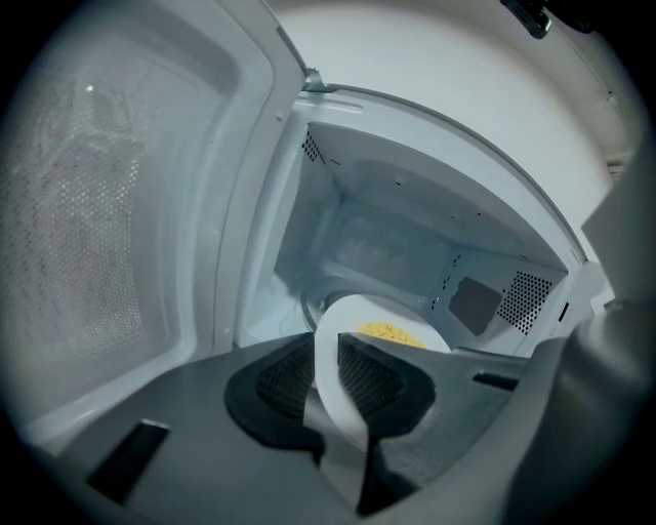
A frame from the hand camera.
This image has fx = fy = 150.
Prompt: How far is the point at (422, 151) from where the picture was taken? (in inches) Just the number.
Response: 2.9

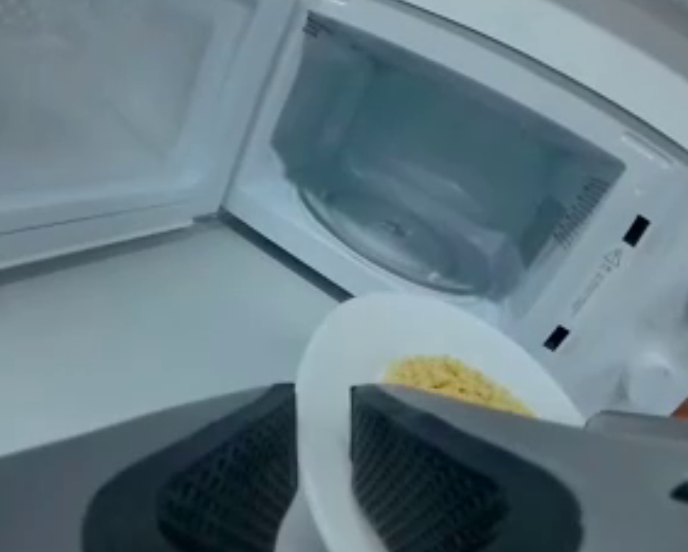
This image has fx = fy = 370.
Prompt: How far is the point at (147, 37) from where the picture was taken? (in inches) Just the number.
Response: 7.1

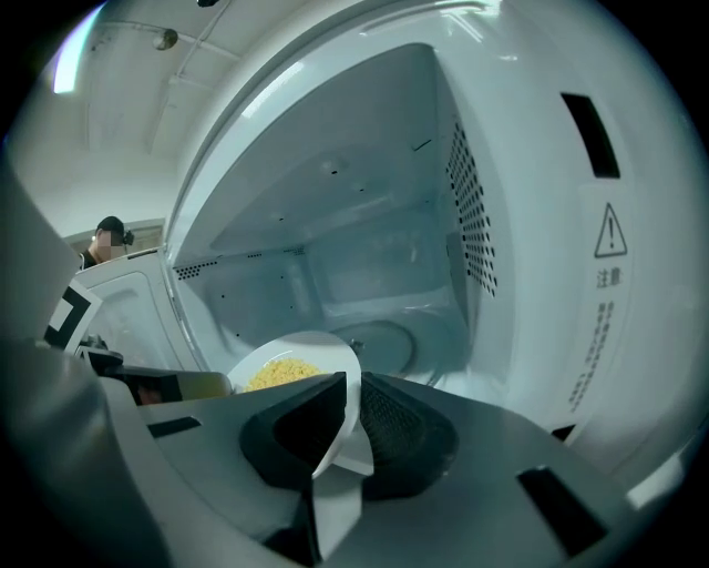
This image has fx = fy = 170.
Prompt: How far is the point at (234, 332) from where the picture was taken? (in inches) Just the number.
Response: 9.0

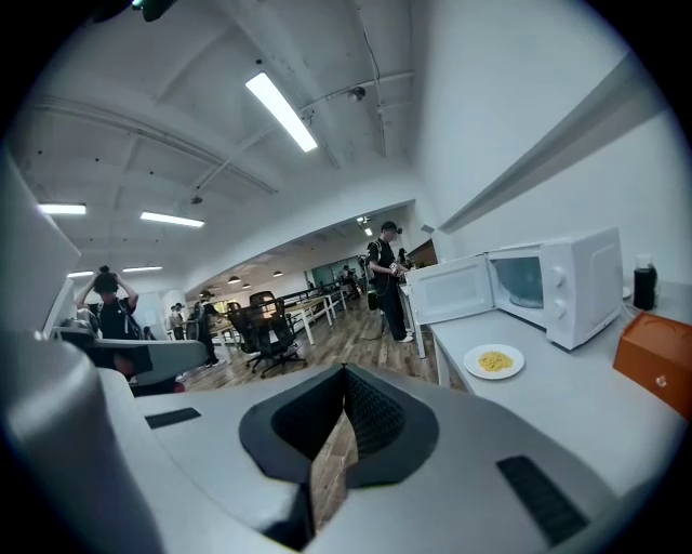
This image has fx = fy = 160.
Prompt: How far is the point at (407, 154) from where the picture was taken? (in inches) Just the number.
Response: 103.4

